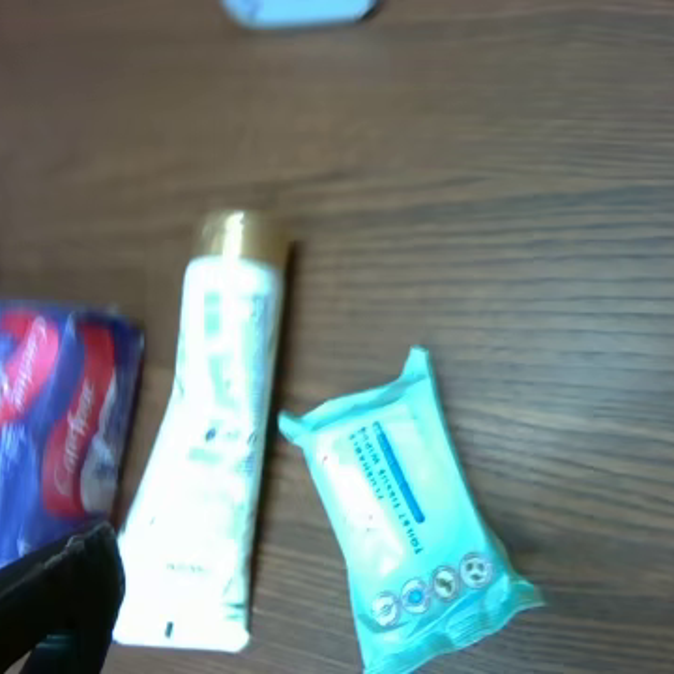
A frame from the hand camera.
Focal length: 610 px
1. In this image, is the pale green printed packet located at (x=440, y=590) less than 0.3 m from the tips of the fingers? True or false?
True.
2. side-to-side offset of the white tube located at (x=186, y=534) from fingertips
I need it in metres.
0.104 m to the left.
3. Along the approach vector, what's the offset from the TCP to the white tube located at (x=186, y=534)? I need it in metres.
0.144 m.
